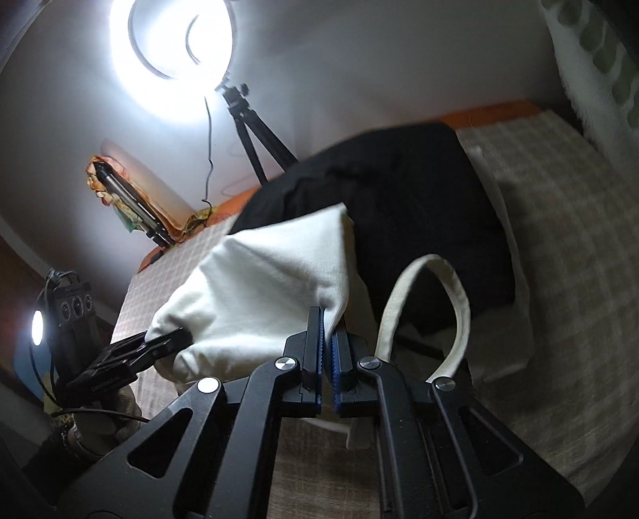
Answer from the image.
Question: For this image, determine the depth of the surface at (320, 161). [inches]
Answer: I'd say 9.3 inches.

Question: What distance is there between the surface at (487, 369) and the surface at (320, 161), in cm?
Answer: Estimated: 23.8 centimeters.

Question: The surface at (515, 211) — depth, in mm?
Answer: The surface at (515, 211) sits about 194 millimeters away.

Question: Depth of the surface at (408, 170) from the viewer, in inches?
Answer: The depth is 6.9 inches.

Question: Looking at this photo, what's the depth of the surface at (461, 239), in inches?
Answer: 5.3 inches or so.

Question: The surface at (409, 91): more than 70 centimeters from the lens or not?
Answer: No

